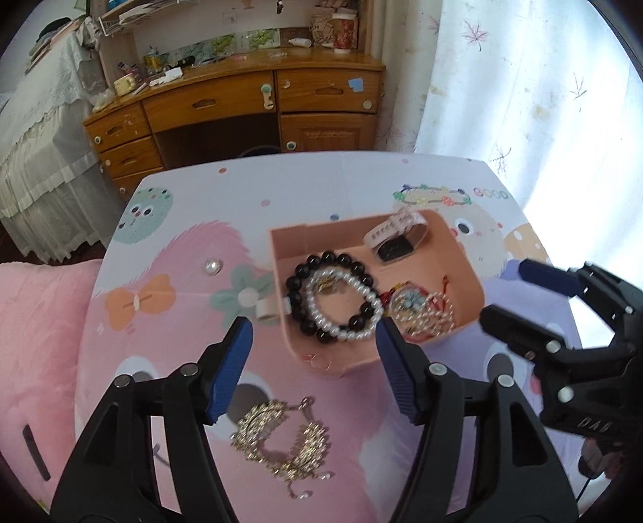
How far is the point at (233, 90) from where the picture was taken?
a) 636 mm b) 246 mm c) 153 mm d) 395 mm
a)
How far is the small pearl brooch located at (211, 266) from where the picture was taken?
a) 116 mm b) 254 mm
b)
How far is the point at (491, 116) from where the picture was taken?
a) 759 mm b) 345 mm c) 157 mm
b)
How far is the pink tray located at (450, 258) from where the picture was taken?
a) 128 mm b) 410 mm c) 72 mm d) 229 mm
d)
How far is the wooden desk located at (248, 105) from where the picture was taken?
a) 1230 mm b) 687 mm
b)
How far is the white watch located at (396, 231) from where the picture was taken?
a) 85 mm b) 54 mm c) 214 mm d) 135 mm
c)
